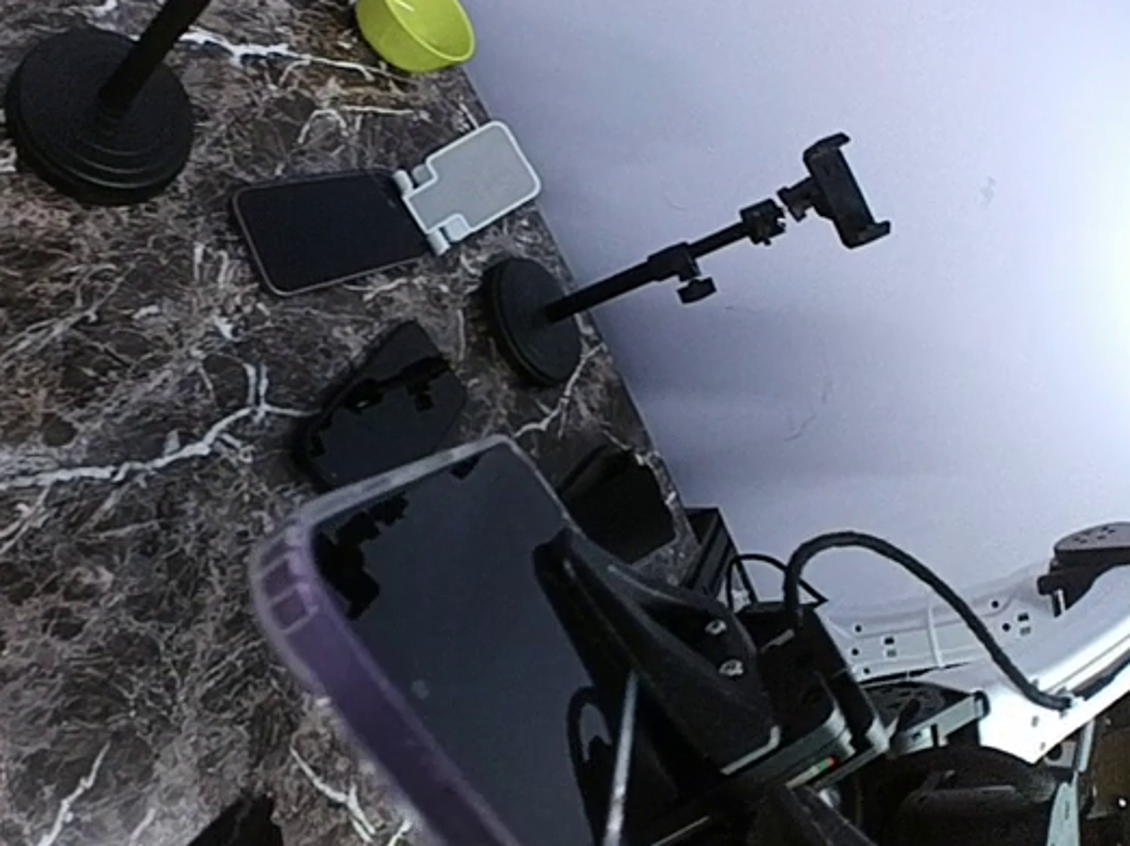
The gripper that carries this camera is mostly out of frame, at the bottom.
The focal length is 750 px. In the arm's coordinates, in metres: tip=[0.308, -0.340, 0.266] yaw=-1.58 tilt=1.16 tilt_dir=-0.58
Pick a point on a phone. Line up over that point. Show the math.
Phone: at (317, 232)
Where the gripper would land: (32, 760)
Error right in the picture ~ 0.097 m
Error up in the picture ~ 0.318 m
Picture right, in the arm's axes = (cos(yaw), sin(yaw)) = (cos(-1.58), sin(-1.58)) = (-0.009, -1.000)
Picture up, in the arm's axes = (-sin(yaw), cos(yaw)) = (1.000, -0.009)
Move = error right * picture right + error up * picture up = 0.097 * (-0.009, -1.000) + 0.318 * (1.000, -0.009) = (0.317, -0.100) m
New position = tip + move = (0.308, -0.340) + (0.317, -0.100) = (0.625, -0.440) m
Length of the move = sqrt(0.317**2 + (-0.100)**2) = 0.332 m
Lined up to begin with (within 0.02 m)? 0.332 >= 0.02, so no
